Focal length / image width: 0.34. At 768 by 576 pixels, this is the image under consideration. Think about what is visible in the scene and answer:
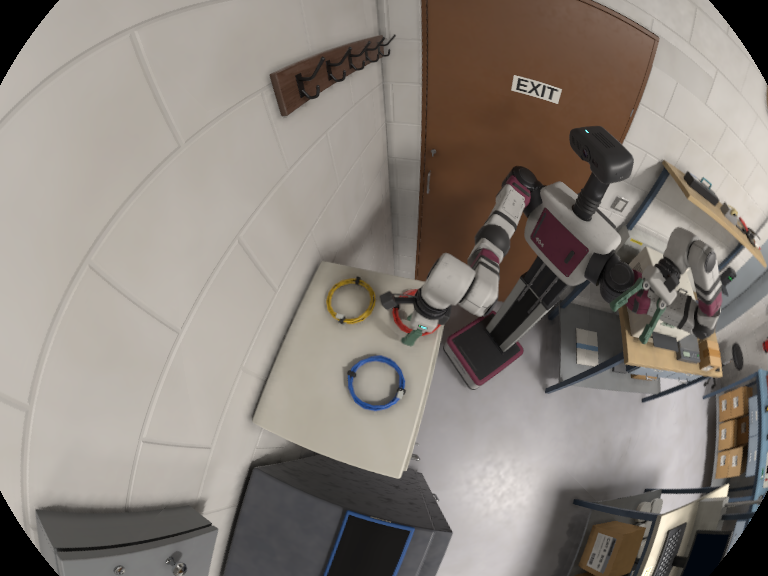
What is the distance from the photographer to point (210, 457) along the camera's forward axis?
395mm

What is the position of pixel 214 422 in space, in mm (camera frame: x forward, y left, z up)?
(414, 352, -279)

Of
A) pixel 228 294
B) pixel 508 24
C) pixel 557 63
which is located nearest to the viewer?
pixel 228 294

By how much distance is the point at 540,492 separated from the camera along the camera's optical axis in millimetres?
1194

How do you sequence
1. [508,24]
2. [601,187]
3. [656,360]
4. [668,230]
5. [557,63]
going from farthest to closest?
1. [668,230]
2. [656,360]
3. [557,63]
4. [508,24]
5. [601,187]

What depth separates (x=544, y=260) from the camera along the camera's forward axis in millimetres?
714

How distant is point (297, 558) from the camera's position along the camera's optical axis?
0.39m

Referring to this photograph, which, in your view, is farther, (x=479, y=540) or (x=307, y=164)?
(x=479, y=540)

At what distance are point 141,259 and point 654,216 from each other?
1.92m

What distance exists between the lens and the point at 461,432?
59.57 inches

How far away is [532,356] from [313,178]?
6.246 ft

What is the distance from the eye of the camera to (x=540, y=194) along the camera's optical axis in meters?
0.63

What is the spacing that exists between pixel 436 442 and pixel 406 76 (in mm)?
2013

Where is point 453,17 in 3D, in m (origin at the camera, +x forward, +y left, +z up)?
(0.545, -0.246, 0.957)

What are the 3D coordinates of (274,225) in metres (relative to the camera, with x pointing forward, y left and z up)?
(0.525, 0.238, 0.136)

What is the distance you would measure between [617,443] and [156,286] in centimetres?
272.1

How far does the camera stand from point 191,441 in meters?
0.34

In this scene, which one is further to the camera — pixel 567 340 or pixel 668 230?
pixel 567 340

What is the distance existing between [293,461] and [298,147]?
978 mm

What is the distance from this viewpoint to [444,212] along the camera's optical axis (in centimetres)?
140.9

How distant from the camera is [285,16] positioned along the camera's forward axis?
0.958 ft

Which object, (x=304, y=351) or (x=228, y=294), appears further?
(x=304, y=351)

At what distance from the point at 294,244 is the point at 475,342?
1348mm
